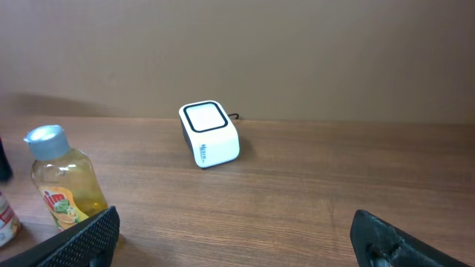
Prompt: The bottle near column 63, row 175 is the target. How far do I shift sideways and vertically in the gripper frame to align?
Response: 17.5 centimeters left; 6.9 centimeters down.

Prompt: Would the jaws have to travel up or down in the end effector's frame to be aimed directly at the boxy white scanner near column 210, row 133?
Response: Down.

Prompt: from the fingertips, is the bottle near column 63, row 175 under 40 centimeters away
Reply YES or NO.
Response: YES.

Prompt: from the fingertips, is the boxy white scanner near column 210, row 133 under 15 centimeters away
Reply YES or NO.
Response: NO.

